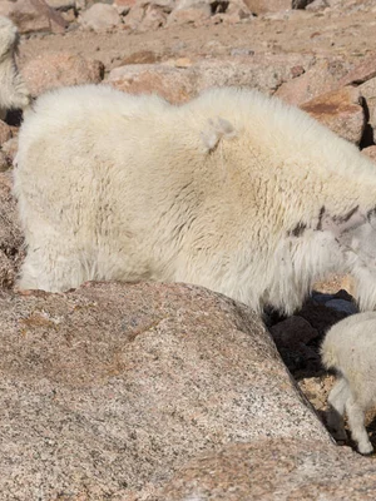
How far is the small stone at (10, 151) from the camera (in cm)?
1460.2
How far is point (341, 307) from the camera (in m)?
9.62
